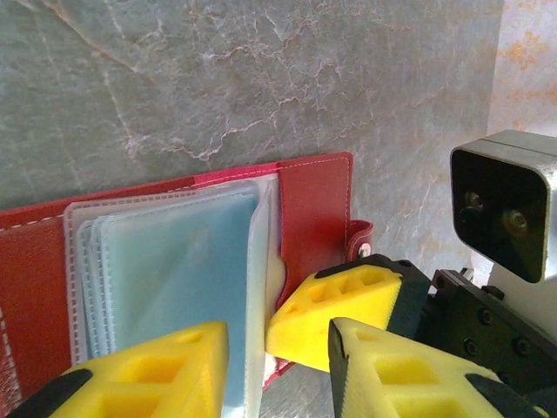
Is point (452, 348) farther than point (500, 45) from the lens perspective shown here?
No

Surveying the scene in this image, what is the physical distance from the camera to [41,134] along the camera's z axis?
78mm

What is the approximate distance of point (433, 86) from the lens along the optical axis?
303mm

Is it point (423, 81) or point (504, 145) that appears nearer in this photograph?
point (504, 145)

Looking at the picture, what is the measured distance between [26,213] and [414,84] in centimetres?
26.9

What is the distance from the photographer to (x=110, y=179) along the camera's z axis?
0.092m

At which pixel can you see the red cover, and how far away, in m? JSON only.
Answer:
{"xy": [313, 200], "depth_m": 0.166}

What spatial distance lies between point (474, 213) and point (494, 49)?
52.5 cm

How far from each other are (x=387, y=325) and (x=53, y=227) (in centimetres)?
13.5

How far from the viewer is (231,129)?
124 mm

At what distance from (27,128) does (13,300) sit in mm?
39

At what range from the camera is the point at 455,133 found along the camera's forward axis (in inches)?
15.46

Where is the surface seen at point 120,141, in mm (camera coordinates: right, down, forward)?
(-42, -19, 93)

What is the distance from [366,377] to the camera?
0.062 m

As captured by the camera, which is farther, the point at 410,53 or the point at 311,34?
the point at 410,53

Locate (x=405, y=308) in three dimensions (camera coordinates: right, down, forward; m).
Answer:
(0.059, 0.044, 0.153)

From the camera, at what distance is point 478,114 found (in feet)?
1.577

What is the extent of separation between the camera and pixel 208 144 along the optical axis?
0.117 metres
